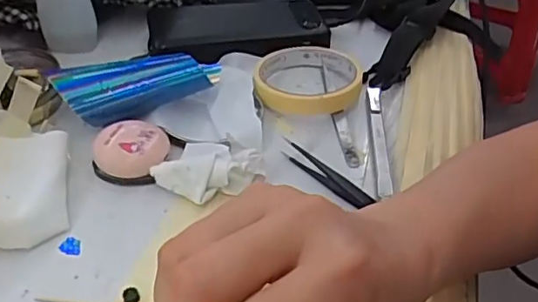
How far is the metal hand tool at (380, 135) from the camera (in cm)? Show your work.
Edge pixels: (374, 87), (385, 197)
True size across the view ≈ 8.5 cm
Size in the image = √((385 − 374)² + (197 − 87)²) = 111 px
Focal length ≈ 560 px
Depth = focal length × true size / size in the image = 560 × 8.5 / 111 = 42.9 cm
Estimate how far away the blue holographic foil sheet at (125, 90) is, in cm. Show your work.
Edge pixels: (59, 93), (221, 68)
True size across the view ≈ 12.0 cm
Size in the image = √((221 − 59)² + (93 − 68)²) = 164 px
Depth = focal length × true size / size in the image = 560 × 12.0 / 164 = 41.0 cm
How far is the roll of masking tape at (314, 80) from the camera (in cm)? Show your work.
Edge pixels: (253, 79), (362, 79)
True size across the view ≈ 9.0 cm
Size in the image = 362 − 253 = 109 px
Depth = focal length × true size / size in the image = 560 × 9.0 / 109 = 46.2 cm
